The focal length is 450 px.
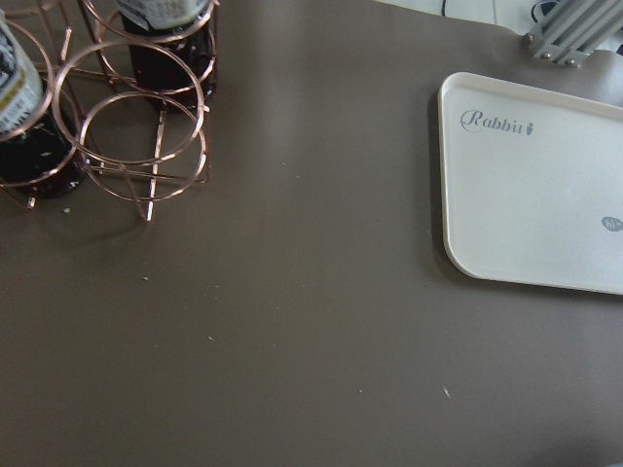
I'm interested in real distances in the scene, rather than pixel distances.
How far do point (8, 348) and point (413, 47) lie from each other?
472 millimetres

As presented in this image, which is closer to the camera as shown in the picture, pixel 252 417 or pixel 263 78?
pixel 252 417

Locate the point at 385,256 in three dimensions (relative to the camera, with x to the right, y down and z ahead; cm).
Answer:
(6.8, 1.8, 41.4)

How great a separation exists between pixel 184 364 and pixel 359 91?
0.309 m

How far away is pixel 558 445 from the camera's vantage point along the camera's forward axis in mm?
389

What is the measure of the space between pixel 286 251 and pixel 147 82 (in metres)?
0.181

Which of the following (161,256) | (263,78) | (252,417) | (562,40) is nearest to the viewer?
(252,417)

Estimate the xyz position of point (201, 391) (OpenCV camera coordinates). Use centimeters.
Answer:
(-8.5, 12.1, 35.2)

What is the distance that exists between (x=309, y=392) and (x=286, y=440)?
0.039m

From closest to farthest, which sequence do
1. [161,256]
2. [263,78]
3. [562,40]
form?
[161,256]
[263,78]
[562,40]

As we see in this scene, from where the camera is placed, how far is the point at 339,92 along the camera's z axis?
1.503 ft

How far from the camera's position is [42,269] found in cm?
35.7

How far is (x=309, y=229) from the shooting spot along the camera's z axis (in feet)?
1.340

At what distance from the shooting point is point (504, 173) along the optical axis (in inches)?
18.23

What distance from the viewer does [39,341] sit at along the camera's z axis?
34.2 cm

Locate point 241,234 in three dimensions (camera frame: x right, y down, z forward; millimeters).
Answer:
(-61, -1, 395)

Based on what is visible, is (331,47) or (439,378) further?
(331,47)

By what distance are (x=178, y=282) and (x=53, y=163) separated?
128mm

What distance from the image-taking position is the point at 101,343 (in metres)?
0.349

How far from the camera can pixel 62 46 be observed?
16.41 inches

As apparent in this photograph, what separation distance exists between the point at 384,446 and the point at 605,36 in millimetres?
482

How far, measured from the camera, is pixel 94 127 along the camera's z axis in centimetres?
40.1

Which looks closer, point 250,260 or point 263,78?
point 250,260
